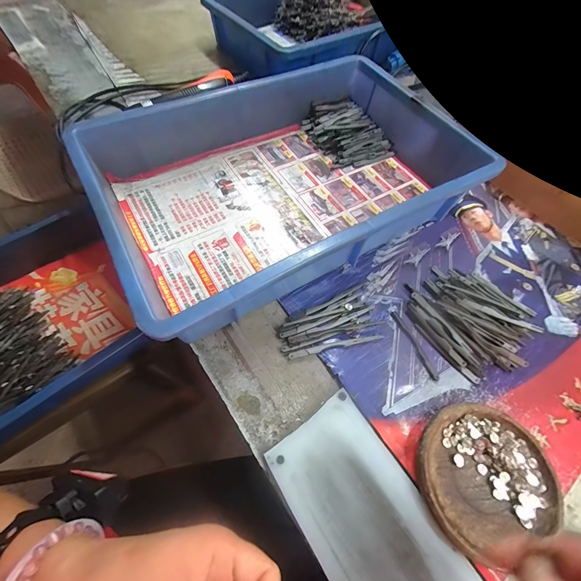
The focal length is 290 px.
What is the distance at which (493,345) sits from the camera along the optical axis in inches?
11.57

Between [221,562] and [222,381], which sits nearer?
[221,562]

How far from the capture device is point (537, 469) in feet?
0.802

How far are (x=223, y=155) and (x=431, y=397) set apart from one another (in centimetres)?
41.4

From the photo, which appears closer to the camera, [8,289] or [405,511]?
[405,511]

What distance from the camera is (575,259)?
0.376 metres

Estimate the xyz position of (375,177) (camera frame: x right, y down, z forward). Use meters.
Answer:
(0.127, -0.169, 0.426)

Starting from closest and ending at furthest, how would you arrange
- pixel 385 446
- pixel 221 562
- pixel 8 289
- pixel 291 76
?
pixel 221 562 < pixel 385 446 < pixel 291 76 < pixel 8 289

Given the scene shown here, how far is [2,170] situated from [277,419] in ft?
3.469

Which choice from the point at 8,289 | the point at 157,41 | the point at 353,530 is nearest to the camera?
the point at 353,530

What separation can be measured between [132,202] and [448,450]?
1.450ft

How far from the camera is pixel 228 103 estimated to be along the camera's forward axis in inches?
16.07

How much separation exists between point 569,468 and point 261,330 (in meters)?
0.308

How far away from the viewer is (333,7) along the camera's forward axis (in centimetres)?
54.2

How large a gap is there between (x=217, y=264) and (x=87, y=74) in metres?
0.475

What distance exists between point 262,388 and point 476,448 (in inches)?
7.73

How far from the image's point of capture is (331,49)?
0.479 meters

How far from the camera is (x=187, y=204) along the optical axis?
1.227ft

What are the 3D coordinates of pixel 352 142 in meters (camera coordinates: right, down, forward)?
(0.093, -0.223, 0.431)

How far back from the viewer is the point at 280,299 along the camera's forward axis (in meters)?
0.318

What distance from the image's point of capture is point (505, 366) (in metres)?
0.295

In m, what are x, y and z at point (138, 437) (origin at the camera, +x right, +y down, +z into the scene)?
(-0.392, 0.379, 0.738)

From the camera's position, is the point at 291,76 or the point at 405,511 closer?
the point at 405,511
